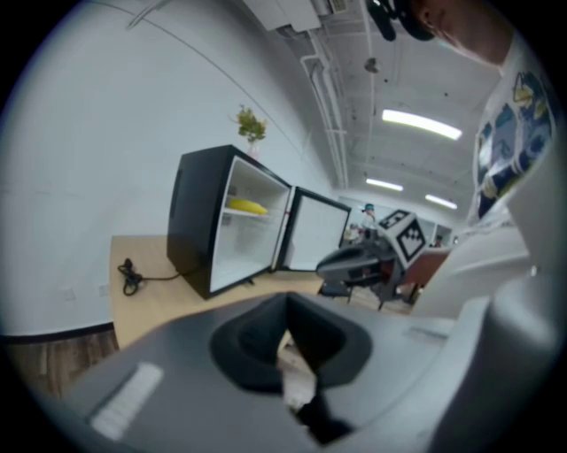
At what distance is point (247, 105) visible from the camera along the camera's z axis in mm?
975

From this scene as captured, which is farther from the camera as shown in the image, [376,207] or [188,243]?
[376,207]

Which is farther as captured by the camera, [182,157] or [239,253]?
[239,253]

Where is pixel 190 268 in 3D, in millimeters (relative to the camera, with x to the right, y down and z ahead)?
(-313, 139, 384)

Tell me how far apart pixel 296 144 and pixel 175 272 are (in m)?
2.171

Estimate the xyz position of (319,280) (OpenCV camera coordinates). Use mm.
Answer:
(208, 322, 754)

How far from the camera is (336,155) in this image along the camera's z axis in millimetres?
2735

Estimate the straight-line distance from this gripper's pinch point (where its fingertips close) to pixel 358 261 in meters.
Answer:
0.150

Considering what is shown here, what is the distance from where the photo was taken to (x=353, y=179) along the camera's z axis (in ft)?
15.230

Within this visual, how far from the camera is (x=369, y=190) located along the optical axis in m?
4.295

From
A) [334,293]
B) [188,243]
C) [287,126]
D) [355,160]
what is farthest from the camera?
[355,160]

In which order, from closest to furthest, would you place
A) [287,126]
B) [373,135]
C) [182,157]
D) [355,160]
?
1. [182,157]
2. [287,126]
3. [373,135]
4. [355,160]

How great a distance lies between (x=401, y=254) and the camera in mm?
160

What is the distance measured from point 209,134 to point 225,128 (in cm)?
16.1

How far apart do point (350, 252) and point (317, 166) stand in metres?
3.154

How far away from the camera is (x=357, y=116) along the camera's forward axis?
235.1cm

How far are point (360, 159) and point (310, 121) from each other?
2520mm

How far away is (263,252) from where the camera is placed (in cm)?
71.4

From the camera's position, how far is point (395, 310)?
1.627 m

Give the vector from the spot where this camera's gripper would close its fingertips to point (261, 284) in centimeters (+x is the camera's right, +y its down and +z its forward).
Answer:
(-11.3, 21.2, 47.4)

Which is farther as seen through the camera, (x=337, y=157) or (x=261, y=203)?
(x=337, y=157)

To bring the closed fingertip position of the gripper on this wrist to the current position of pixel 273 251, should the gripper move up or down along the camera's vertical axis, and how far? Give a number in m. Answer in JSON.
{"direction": "down", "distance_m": 0.076}

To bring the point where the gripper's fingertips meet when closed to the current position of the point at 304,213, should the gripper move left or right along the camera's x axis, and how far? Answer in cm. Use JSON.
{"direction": "right", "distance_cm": 9.4}

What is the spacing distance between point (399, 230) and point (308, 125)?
269.3 centimetres

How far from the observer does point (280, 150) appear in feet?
5.290

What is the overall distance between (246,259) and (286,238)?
24.3 cm

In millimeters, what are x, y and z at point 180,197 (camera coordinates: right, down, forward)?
(-390, -111, 420)
